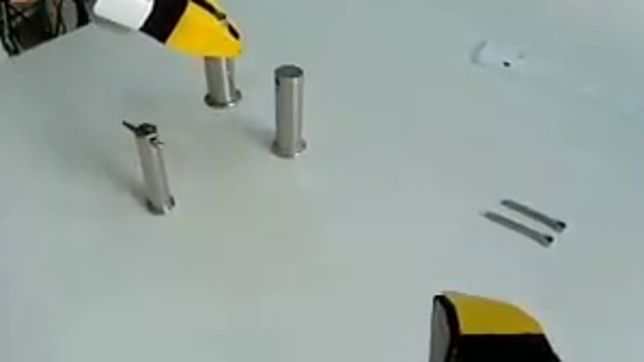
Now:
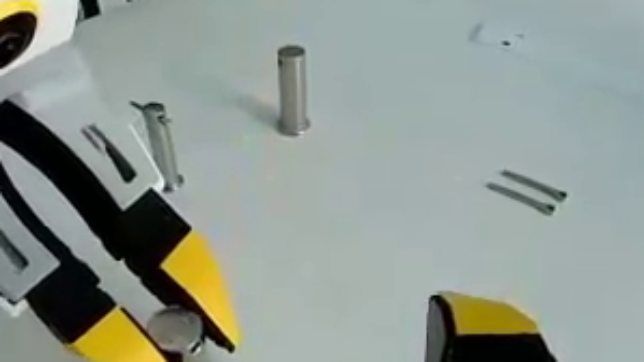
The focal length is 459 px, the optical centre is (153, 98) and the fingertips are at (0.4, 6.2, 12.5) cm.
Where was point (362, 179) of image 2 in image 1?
[358, 205]
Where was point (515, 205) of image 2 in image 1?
[513, 236]
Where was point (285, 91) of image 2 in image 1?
[281, 112]
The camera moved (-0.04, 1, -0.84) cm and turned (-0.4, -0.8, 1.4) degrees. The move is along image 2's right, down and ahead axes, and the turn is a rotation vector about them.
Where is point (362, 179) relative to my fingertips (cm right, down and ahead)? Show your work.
Same point in image 1: (358, 205)
Lens distortion: too large to triangulate
Estimated depth ≈ 27.2 cm
Right of the camera ≈ 13.6 cm
Down from the camera ≈ 5.3 cm
From the fingertips = (right, down, depth) - fingertips = (13.6, 5.3, 27.2) - (0.4, 6.2, 12.5) = (13.2, -0.9, 14.7) cm
Between the fingers? no
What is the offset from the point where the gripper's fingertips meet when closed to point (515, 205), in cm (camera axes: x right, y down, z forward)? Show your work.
Same point in image 1: (513, 236)
Lens distortion: too large to triangulate
Estimated depth ≈ 21.5 cm
Right of the camera ≈ 22.7 cm
Down from the camera ≈ 6.7 cm
From the fingertips = (right, down, depth) - fingertips = (22.7, 6.7, 21.5) - (0.4, 6.2, 12.5) = (22.3, 0.5, 9.0) cm
Between the fingers? no
